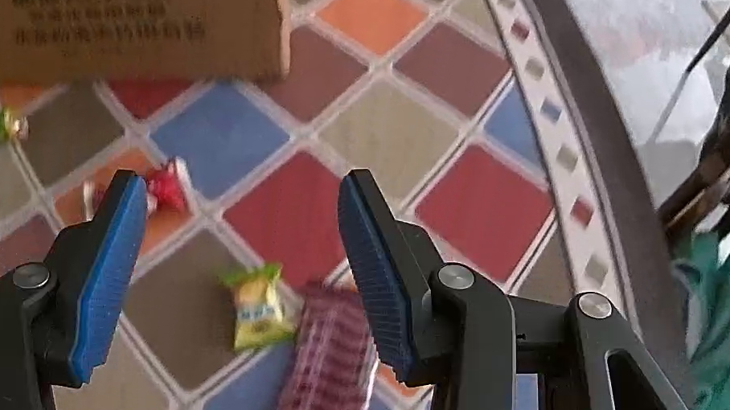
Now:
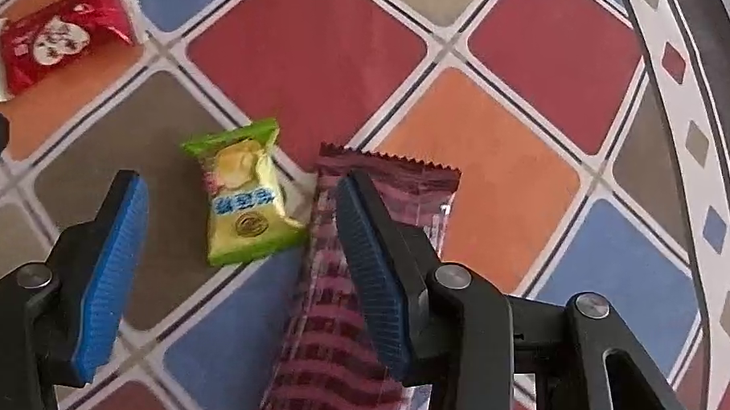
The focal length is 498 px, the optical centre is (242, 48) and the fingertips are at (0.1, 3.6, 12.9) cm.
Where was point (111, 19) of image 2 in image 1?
[171, 193]
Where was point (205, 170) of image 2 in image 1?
[233, 294]
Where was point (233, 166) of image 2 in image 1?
[250, 291]
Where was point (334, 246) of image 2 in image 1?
[313, 341]
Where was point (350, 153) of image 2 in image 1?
[328, 288]
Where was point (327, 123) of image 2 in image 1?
[314, 266]
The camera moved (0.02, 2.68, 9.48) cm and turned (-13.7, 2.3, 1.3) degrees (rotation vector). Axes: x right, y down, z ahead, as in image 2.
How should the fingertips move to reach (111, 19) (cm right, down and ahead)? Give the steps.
Match in image 1: (171, 193)
Lens distortion: too large to triangulate
Estimated depth ≈ 17.5 cm
Right of the camera = (x - centre x) × depth / focal length = (111 - 242) × 17.5 / 498 = -4.6 cm
Down from the camera = (y - centre y) × depth / focal length = (19 - 48) × 17.5 / 498 = -1.0 cm
Offset = (right, down, depth) - fingertips = (-4.6, -1.0, 17.5) - (0.1, 3.6, 12.9) = (-4.7, -4.6, 4.6) cm
Is that point where the fingertips would close? no
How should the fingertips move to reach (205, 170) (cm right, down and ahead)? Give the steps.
Match in image 1: (233, 294)
Lens distortion: too large to triangulate
Estimated depth ≈ 14.3 cm
Right of the camera = (x - centre x) × depth / focal length = (205 - 242) × 14.3 / 498 = -1.1 cm
Down from the camera = (y - centre y) × depth / focal length = (170 - 48) × 14.3 / 498 = 3.5 cm
Offset = (right, down, depth) - fingertips = (-1.1, 3.5, 14.3) - (0.1, 3.6, 12.9) = (-1.2, -0.1, 1.4) cm
Is that point where the fingertips would close? maybe
